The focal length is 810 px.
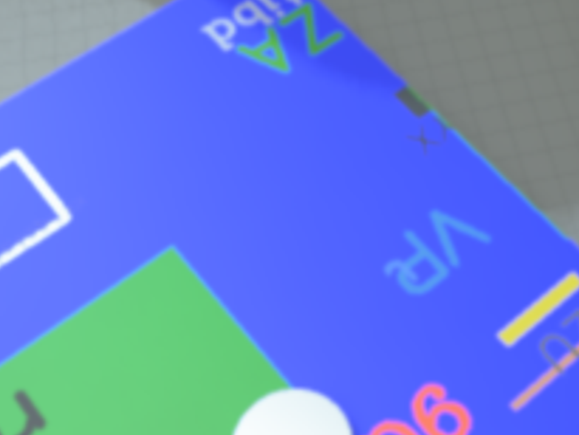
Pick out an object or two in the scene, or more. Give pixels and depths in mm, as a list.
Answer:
- book (210, 269): 182 mm

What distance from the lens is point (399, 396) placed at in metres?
0.16

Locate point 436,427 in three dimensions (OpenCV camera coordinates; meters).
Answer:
(0.029, 0.042, 0.157)

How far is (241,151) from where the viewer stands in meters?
0.20

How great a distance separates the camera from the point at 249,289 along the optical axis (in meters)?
0.18

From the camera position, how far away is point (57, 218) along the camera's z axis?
0.19 metres

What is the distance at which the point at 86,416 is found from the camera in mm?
169

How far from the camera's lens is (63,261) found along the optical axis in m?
0.19

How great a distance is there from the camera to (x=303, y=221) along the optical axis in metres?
0.18

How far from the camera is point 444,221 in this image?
18.0 centimetres
